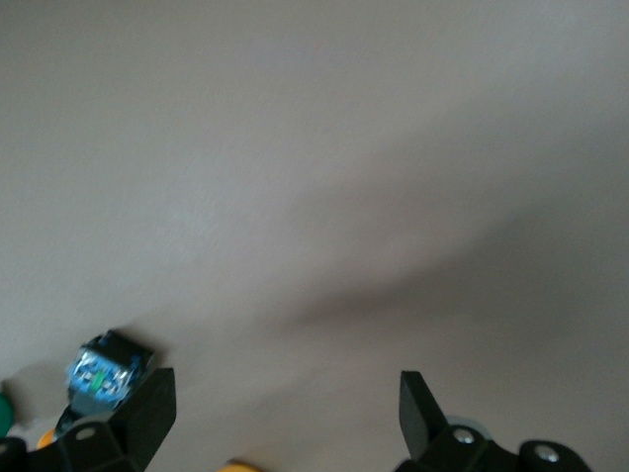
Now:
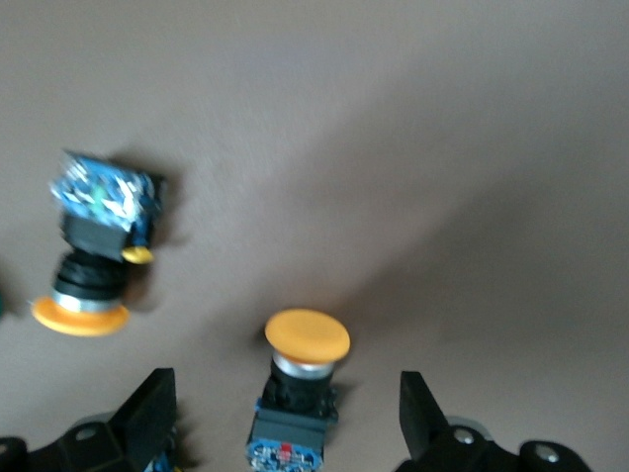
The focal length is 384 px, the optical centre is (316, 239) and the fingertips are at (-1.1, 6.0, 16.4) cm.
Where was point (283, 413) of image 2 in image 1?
out of view
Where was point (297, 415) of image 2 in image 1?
out of view
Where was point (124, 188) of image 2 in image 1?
[117, 377]
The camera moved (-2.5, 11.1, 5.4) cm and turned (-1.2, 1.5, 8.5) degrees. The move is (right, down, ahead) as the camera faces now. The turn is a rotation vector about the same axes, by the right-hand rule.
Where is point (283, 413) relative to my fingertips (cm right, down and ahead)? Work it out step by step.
Same point in image 1: out of view, so can't triangulate
Estimated depth: about 17.4 cm
Right of the camera = (x - centre x) * depth / focal length = (283 - 316) * 17.4 / 384 = -1.5 cm
Down from the camera = (y - centre y) * depth / focal length = (413 - 239) * 17.4 / 384 = 7.9 cm
Offset = (right, down, depth) - fingertips = (-1.5, 7.9, 17.4) - (-1.1, 6.0, 16.4) = (-0.4, 1.9, 1.0) cm
Would closing now pinch that exact spot? no
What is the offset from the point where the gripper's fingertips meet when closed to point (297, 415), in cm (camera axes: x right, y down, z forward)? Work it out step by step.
Same point in image 1: out of view, so can't triangulate
Estimated depth: about 17.5 cm
Right of the camera = (x - centre x) * depth / focal length = (297 - 316) * 17.5 / 384 = -0.9 cm
Down from the camera = (y - centre y) * depth / focal length = (415 - 239) * 17.5 / 384 = 8.0 cm
Offset = (right, down, depth) - fingertips = (-0.9, 8.0, 17.5) - (-1.1, 6.0, 16.4) = (0.2, 2.0, 1.1) cm
Would closing now pinch that exact spot? no
